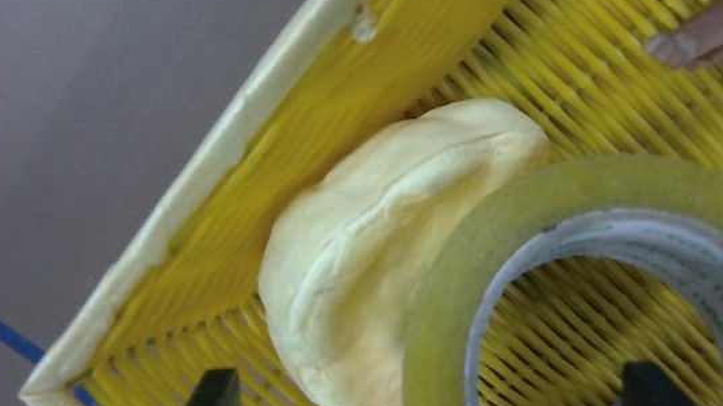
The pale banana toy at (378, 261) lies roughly 3 cm from the fingertips.
